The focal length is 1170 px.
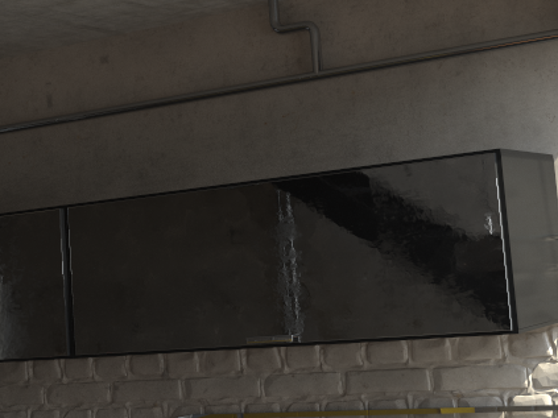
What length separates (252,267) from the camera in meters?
2.98

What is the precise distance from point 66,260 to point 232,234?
560 millimetres

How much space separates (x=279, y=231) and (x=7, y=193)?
4.43 feet

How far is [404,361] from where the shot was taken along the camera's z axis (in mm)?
3187

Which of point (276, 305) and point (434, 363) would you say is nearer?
point (276, 305)

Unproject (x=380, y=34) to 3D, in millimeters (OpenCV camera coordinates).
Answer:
(282, -484, 3218)

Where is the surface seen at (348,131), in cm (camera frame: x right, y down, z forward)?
(20, -22, 327)

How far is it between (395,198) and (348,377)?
0.71 meters

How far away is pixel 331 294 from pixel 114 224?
27.4 inches

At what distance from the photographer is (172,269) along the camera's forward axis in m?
3.12

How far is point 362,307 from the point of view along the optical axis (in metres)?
2.82

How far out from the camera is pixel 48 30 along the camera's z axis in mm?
3585

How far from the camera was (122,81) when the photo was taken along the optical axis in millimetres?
3702

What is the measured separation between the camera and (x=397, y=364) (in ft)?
10.5

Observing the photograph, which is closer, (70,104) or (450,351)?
(450,351)

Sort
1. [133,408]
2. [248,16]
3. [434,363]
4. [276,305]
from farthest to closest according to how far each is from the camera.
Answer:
[133,408]
[248,16]
[434,363]
[276,305]

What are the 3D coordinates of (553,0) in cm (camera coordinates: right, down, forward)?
(71, -54, 295)

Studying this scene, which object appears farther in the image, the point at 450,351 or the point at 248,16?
the point at 248,16

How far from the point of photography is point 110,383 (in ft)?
12.2

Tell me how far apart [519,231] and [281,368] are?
38.7 inches

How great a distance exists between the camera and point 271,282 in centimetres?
296

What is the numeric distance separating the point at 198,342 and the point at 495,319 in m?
0.82

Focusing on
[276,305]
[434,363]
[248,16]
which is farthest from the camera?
[248,16]
